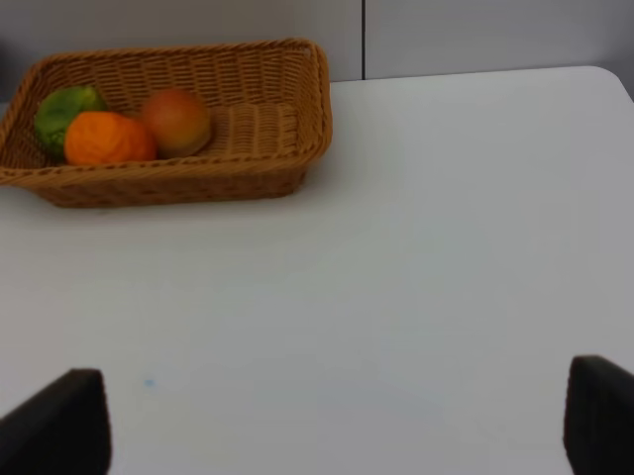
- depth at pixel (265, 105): 636 millimetres
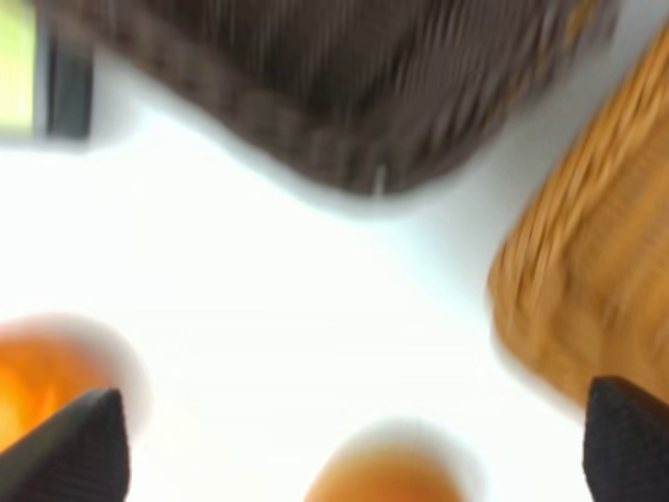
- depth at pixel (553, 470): 270 millimetres
